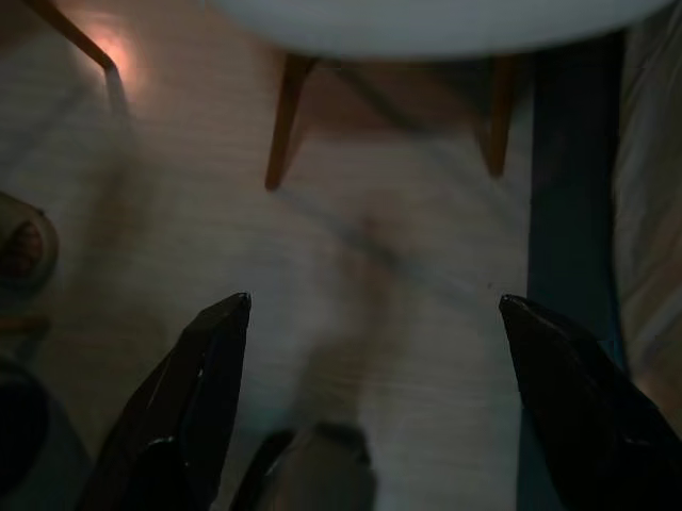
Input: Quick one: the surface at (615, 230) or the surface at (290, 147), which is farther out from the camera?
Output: the surface at (290, 147)
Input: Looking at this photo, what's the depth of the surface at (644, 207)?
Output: 400 mm
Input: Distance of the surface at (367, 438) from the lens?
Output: 588 mm
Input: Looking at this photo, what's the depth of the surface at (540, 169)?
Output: 642 mm
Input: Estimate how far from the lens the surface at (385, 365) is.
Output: 609 mm
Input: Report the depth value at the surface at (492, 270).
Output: 637 mm
